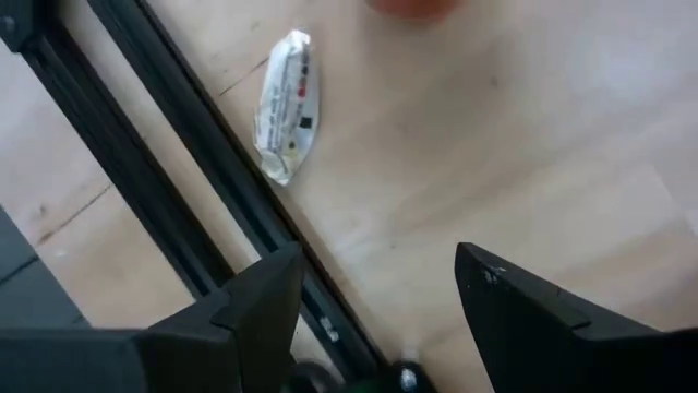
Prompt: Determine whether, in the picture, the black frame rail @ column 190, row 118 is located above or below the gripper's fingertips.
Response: Above

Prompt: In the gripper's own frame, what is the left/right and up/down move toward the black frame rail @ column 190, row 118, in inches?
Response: Left: 3.9in, up: 1.2in

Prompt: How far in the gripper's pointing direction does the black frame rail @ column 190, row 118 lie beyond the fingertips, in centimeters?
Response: 10.3cm

